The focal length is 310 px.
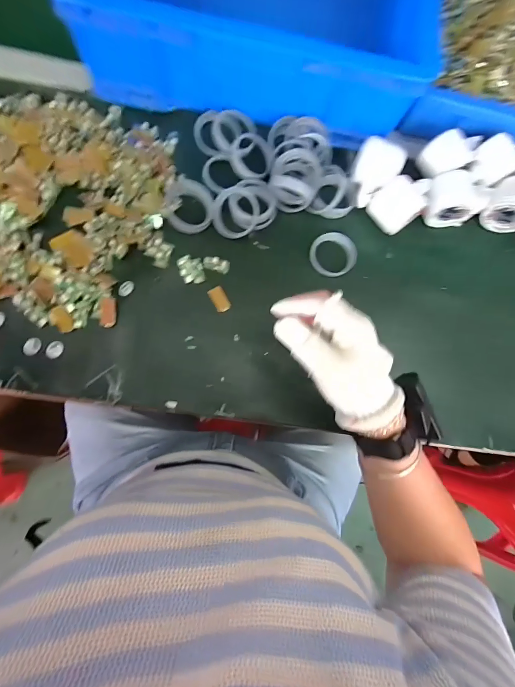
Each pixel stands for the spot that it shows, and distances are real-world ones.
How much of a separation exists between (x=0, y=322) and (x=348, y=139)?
0.507 meters

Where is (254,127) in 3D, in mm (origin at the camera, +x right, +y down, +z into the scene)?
(-4, -304, 436)

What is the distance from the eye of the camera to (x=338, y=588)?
0.217 meters

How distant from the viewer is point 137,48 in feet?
1.226

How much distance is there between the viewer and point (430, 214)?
42.9 cm

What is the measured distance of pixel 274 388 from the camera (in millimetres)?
382

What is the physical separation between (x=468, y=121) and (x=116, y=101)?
1.613 ft

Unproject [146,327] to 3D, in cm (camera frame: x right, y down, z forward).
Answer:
(-13.4, -2.0, 37.7)

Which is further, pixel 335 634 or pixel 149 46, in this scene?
pixel 149 46

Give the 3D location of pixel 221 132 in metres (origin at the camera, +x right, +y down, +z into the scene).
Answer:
(-0.048, -0.283, 0.415)

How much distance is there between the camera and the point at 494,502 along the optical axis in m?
0.799

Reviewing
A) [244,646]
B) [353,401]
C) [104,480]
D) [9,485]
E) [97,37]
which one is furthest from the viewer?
[9,485]

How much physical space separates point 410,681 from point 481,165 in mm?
552

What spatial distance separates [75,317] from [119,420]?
212 mm

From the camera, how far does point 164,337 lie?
0.378 metres

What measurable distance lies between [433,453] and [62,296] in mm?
1064

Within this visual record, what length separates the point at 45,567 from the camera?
0.212 m

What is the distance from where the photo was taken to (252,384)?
382 mm

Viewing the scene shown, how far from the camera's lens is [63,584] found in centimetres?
20.8

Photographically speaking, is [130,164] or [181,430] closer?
[130,164]

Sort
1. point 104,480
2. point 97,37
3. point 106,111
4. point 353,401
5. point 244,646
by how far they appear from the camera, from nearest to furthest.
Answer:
point 244,646 < point 353,401 < point 97,37 < point 106,111 < point 104,480

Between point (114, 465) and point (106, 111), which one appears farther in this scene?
point (114, 465)

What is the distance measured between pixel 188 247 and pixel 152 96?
0.212m
